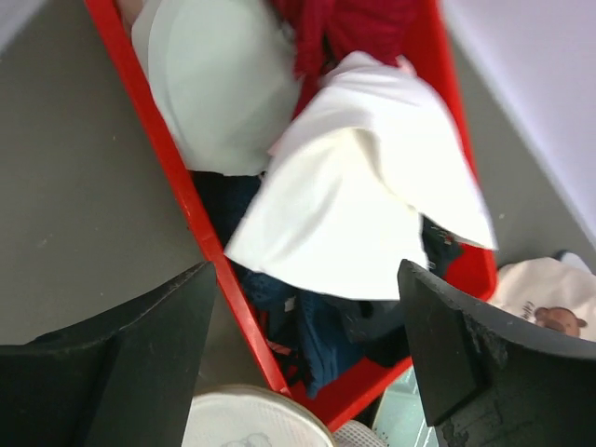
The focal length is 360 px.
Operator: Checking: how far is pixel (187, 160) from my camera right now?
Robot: I'd say 26.1 centimeters.
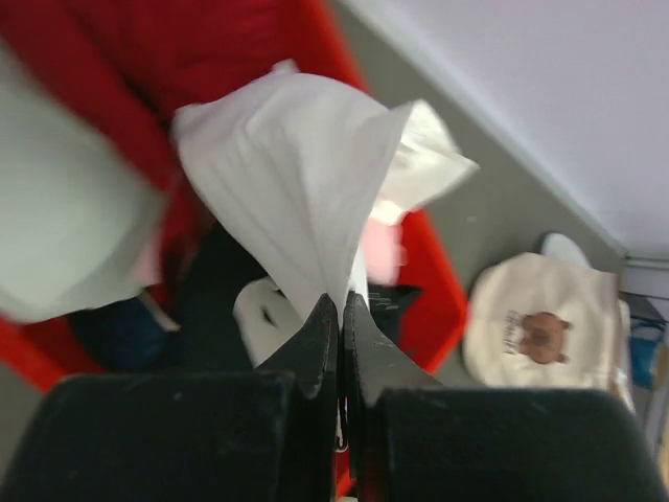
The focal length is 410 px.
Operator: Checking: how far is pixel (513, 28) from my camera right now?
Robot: I'd say 38.7 centimeters.
